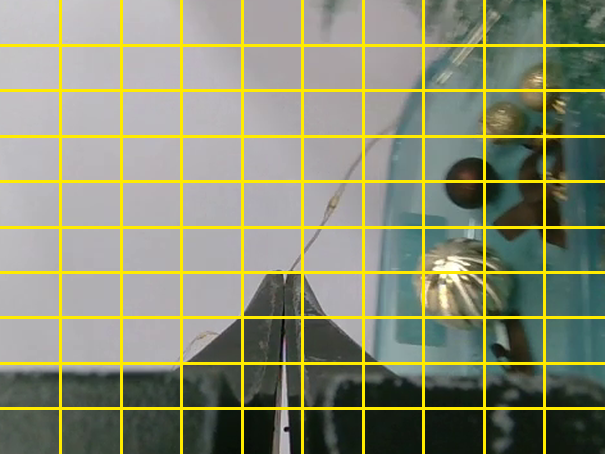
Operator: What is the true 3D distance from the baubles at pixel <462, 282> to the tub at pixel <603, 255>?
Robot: 0.145 m
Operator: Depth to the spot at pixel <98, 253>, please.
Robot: 0.593 m
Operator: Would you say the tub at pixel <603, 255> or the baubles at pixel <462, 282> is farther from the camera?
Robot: the baubles
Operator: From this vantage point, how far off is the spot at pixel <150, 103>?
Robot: 0.594 m
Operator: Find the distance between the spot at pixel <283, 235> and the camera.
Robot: 0.639 m
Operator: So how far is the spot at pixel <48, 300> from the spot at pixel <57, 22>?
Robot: 0.324 m
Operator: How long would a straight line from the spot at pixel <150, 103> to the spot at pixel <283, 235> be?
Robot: 0.229 m
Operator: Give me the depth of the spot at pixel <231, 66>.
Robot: 0.611 m
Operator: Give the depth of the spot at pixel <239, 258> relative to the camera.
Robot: 0.629 m
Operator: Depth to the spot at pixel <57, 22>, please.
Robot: 0.566 m
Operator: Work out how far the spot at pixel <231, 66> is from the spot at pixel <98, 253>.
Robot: 0.278 m
